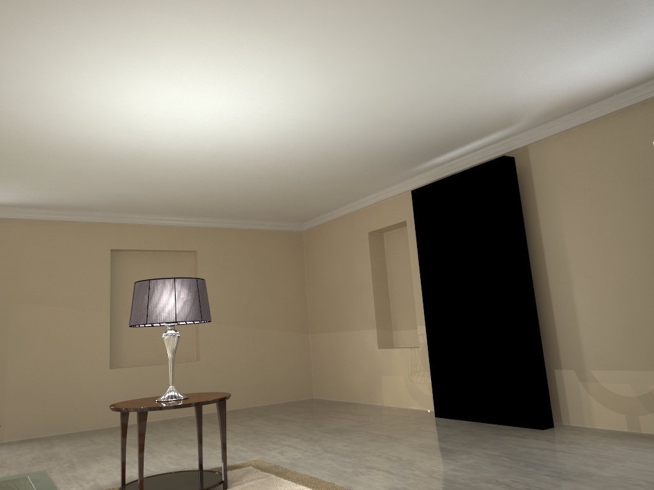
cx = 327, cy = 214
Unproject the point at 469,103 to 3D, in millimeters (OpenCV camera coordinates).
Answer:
(1023, -805, 4070)

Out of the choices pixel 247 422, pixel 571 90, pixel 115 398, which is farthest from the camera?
pixel 115 398

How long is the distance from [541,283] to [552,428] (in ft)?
3.62

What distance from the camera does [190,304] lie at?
10.6 feet

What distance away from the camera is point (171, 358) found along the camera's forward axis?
330cm

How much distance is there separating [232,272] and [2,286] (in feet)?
8.34

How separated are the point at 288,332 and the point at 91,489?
414cm

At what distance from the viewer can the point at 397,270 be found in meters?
6.50

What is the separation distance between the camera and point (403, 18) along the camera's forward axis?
290cm

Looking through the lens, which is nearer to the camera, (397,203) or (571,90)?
(571,90)

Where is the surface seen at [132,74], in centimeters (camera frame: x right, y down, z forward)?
(-113, -82, 329)

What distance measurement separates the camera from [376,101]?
12.9 ft

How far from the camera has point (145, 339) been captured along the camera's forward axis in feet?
21.7

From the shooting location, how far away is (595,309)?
165 inches

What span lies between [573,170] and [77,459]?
4468 millimetres

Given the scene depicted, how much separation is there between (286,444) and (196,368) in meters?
2.64

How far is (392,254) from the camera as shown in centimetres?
659

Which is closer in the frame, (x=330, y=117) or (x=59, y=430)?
(x=330, y=117)

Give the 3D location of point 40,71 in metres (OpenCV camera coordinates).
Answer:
(-1.61, -0.81, 3.18)

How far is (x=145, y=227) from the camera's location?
6755 mm

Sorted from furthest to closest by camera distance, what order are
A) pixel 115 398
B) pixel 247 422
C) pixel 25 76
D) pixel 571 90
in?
pixel 115 398 > pixel 247 422 > pixel 571 90 > pixel 25 76

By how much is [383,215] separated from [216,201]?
6.21ft

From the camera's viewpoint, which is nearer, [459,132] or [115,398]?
[459,132]
